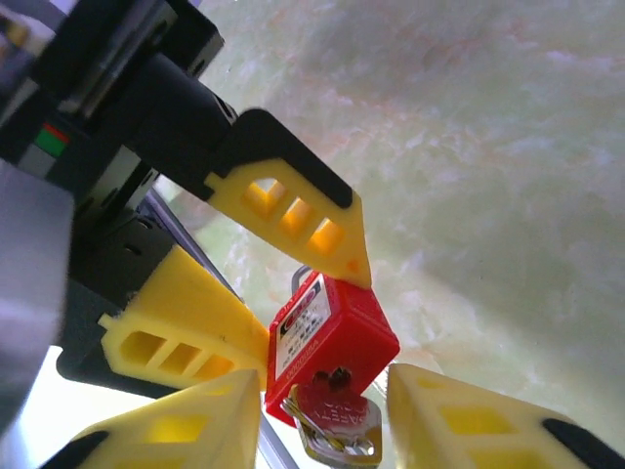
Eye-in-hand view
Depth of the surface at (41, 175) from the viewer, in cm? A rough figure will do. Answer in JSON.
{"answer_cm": 8}
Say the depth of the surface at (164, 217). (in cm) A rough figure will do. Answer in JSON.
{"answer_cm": 45}
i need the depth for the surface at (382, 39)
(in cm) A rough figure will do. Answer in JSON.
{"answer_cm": 31}
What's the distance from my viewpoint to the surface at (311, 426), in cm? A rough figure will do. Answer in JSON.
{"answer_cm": 9}
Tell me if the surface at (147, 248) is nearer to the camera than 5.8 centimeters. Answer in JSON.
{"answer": false}
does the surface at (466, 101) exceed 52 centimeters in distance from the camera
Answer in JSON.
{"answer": false}
